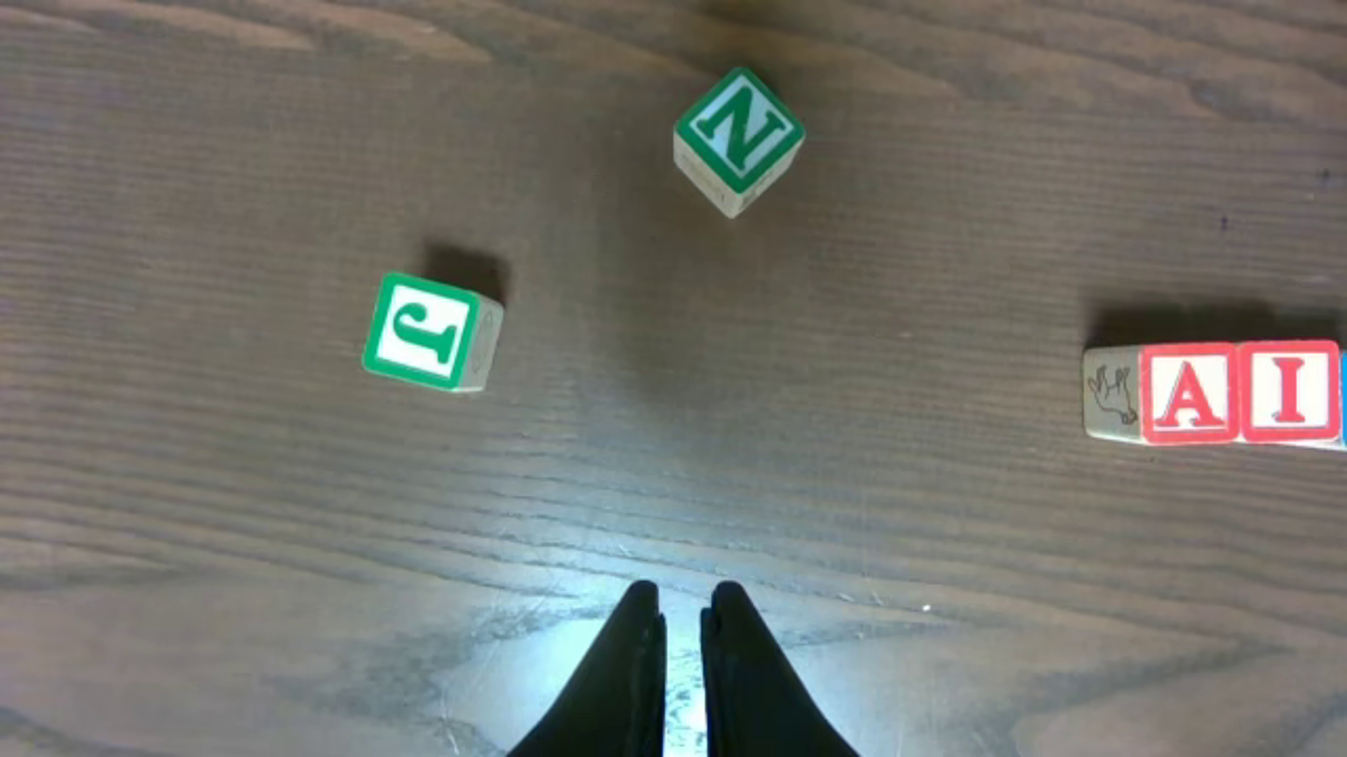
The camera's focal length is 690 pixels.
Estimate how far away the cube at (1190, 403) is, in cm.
20.6
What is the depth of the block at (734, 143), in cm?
20.5
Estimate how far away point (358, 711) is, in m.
0.23
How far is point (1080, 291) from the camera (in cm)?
23.3
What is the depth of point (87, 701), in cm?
23.2
